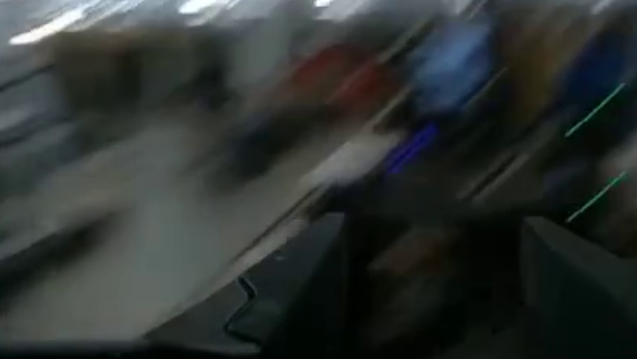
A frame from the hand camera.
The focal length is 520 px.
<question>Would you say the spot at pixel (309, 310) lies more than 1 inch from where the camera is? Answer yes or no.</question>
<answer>Yes</answer>
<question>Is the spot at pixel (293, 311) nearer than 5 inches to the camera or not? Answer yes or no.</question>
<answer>Yes</answer>
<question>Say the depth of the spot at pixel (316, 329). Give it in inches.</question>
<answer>3.1 inches</answer>
